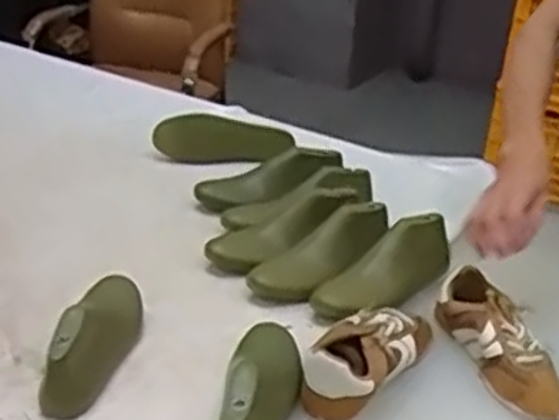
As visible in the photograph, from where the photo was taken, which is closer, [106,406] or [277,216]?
[106,406]

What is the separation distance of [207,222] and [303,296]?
0.236 metres

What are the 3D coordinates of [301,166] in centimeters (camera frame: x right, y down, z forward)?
(3.2, -6.2, 130.5)

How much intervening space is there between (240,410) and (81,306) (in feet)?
0.793

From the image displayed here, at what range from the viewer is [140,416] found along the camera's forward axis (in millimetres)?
862

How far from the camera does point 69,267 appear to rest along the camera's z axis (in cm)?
107.2

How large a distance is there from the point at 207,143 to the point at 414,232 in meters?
0.469

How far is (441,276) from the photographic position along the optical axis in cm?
113.1

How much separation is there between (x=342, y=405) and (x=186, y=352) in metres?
0.195

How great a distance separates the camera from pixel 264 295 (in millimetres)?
1090

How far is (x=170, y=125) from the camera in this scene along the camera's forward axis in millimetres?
1458

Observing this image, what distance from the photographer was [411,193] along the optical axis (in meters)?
1.430

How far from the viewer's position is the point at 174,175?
1.438 meters

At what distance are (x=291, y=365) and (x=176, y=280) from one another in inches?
10.30

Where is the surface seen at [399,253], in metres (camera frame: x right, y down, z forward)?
(0.150, 0.055, 1.096)

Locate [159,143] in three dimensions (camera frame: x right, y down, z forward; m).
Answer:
(-0.198, -0.106, 1.451)

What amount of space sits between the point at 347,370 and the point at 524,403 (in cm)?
20.9

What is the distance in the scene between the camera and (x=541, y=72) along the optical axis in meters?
1.183

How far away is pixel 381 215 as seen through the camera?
3.874 ft

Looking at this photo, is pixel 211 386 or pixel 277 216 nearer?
pixel 211 386
